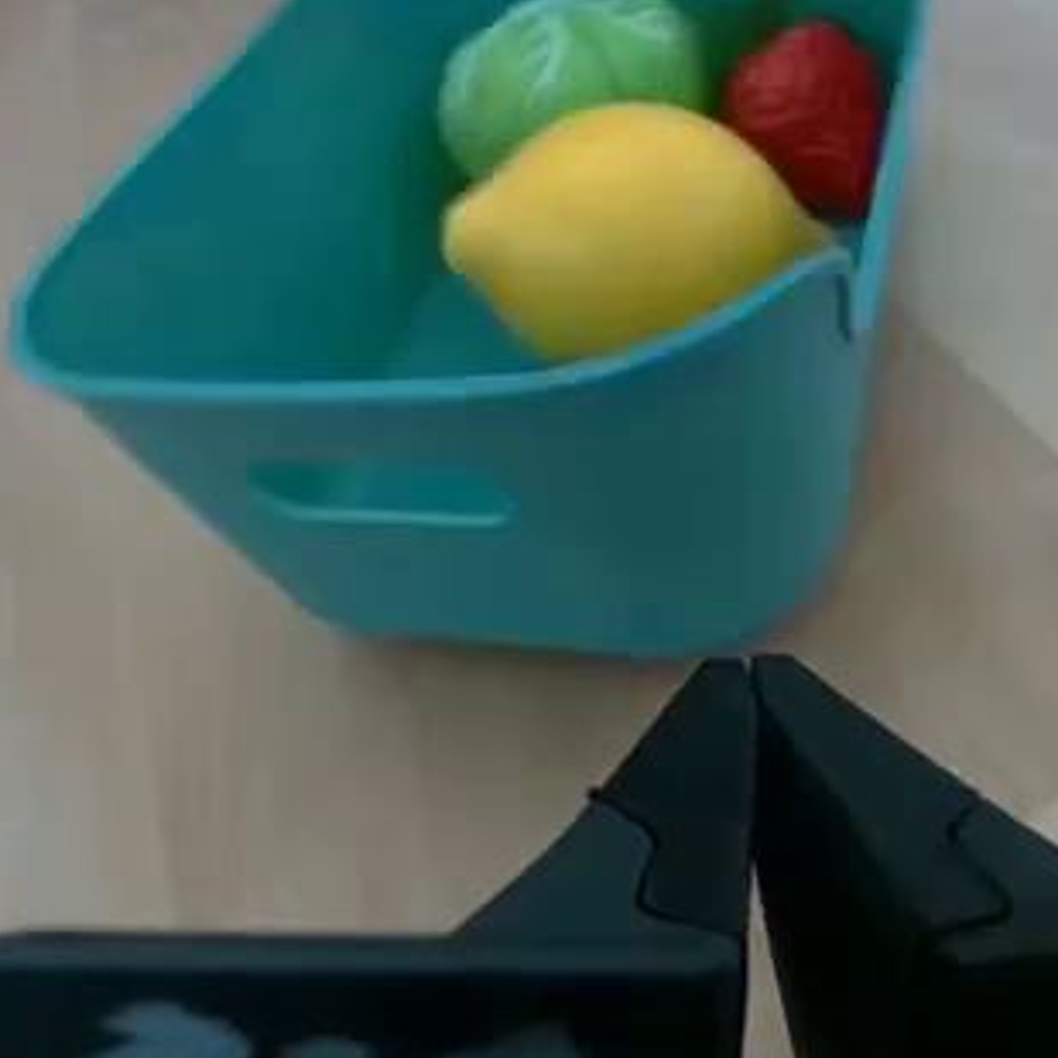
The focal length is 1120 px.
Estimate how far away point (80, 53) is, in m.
0.375
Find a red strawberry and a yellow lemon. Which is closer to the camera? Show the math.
Red strawberry: pixel (802, 101), depth ≈ 19.1 cm
Yellow lemon: pixel (635, 220), depth ≈ 15.3 cm
Depths: 15.3 < 19.1
Answer: yellow lemon
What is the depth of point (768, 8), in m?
0.209
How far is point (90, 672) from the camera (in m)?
0.183
